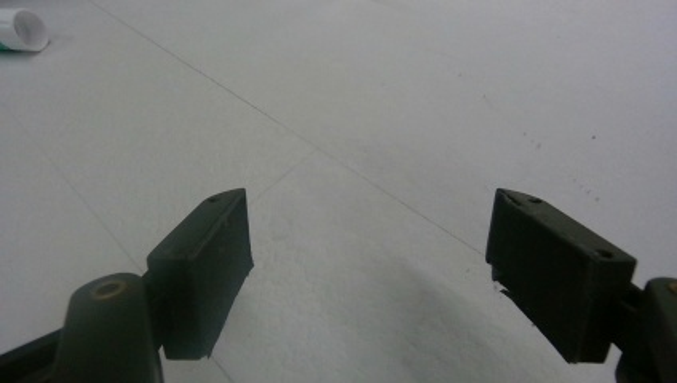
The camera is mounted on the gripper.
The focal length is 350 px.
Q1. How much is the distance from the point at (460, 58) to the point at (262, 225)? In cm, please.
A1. approximately 16.1 centimeters

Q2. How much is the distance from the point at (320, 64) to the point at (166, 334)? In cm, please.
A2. approximately 18.4 centimeters

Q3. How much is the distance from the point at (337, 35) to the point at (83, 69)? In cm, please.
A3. approximately 16.5 centimeters

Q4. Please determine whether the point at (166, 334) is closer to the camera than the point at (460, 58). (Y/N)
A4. Y

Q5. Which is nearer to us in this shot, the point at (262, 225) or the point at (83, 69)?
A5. the point at (262, 225)

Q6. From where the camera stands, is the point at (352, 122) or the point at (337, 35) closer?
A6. the point at (352, 122)

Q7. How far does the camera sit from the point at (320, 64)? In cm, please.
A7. approximately 21.6 centimeters

